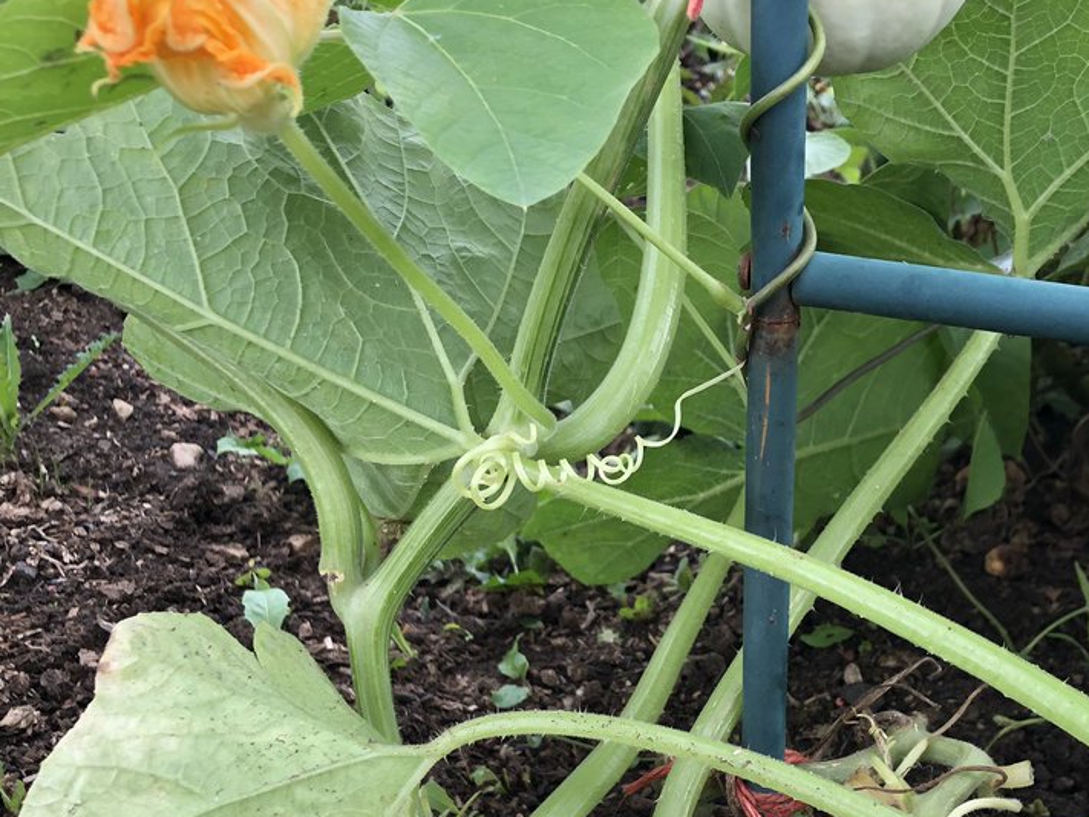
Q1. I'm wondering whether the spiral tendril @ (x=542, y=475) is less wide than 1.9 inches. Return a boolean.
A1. true

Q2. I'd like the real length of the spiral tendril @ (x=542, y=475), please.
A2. Somewhere around 4.1 inches.

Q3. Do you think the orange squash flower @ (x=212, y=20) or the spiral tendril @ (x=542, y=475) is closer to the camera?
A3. The orange squash flower, I think.

